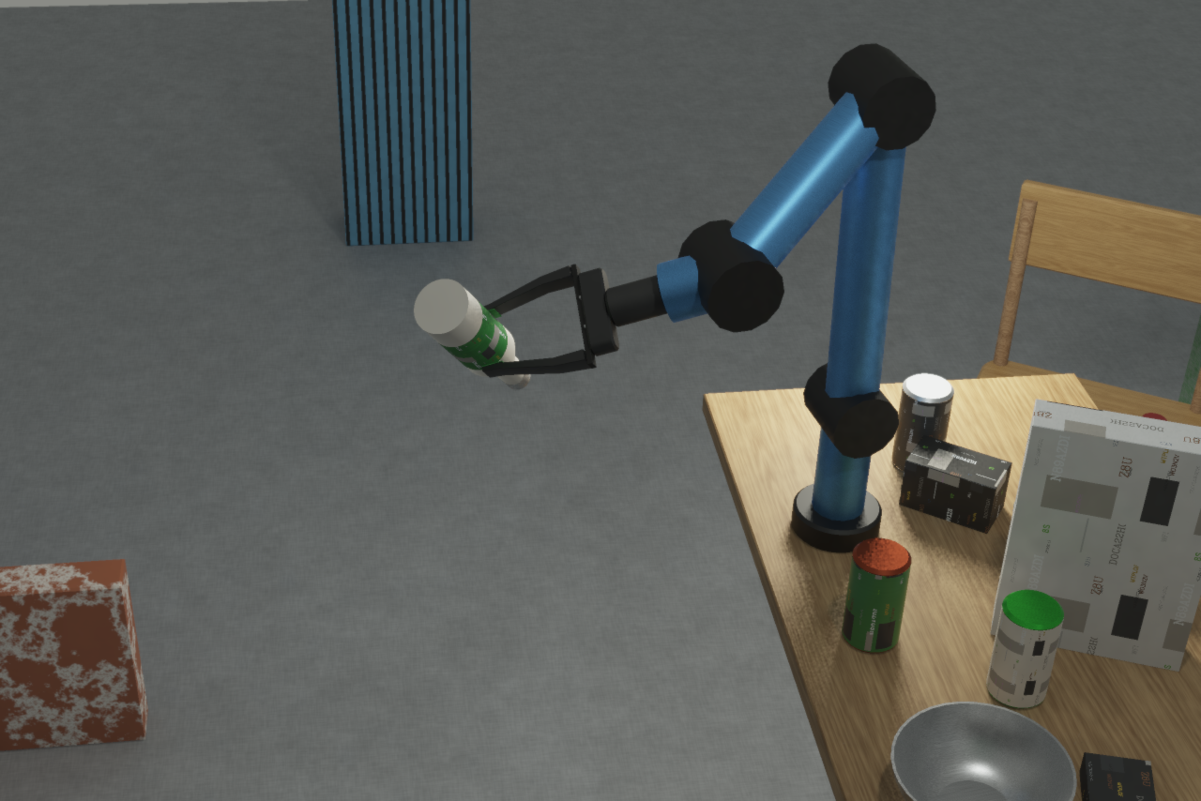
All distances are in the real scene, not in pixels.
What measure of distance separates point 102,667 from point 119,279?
1712 millimetres

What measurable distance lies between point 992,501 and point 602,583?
1505mm

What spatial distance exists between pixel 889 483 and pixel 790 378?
6.448 feet

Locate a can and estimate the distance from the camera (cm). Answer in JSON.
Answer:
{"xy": [875, 595], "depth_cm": 195.3}

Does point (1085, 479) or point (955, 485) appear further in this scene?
point (955, 485)

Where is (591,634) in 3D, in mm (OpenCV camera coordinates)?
(-18, 460, 3442)

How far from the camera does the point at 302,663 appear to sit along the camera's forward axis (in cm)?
334.8

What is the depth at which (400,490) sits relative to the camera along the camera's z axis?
3.817 metres

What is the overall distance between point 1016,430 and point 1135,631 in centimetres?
46.9

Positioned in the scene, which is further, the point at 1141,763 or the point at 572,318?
the point at 572,318

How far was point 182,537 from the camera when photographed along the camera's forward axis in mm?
3656

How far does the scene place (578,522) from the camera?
147.18 inches

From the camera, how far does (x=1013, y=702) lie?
1.928m

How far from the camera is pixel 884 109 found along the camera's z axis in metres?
1.827

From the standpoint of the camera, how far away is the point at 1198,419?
3.309 meters

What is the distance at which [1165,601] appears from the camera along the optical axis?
1.947m

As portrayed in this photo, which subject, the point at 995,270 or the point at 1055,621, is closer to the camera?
the point at 1055,621

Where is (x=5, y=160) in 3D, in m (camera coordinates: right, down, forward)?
(-1.728, -0.696, 5.083)
